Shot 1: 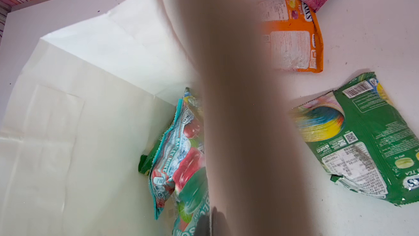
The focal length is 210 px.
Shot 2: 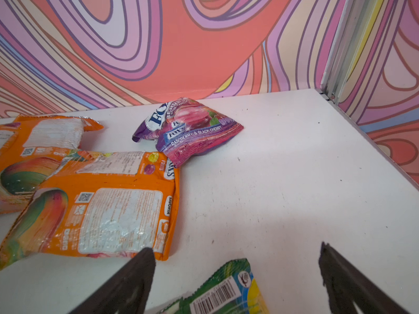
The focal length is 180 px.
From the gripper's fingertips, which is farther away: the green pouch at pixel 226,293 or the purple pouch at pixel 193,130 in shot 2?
the purple pouch
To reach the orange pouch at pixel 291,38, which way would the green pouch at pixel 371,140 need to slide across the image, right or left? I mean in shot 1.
left
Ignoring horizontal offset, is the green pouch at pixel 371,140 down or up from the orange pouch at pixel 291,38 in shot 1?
down
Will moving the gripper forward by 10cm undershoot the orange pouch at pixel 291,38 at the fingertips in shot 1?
yes
